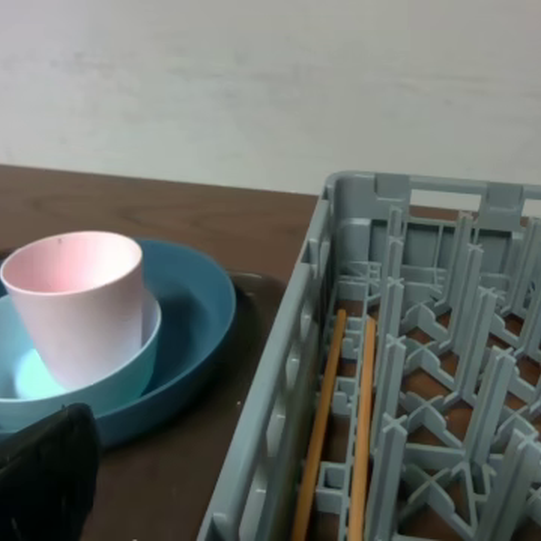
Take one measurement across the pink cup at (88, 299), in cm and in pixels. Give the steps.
Actual span ≈ 6.8 cm
Edge pixels: (27, 330), (140, 274)
Span in the image = √((140 − 27)² + (330 − 274)²) = 126 px
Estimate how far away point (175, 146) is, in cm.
62.1
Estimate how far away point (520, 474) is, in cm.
19.6
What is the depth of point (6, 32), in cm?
58.4
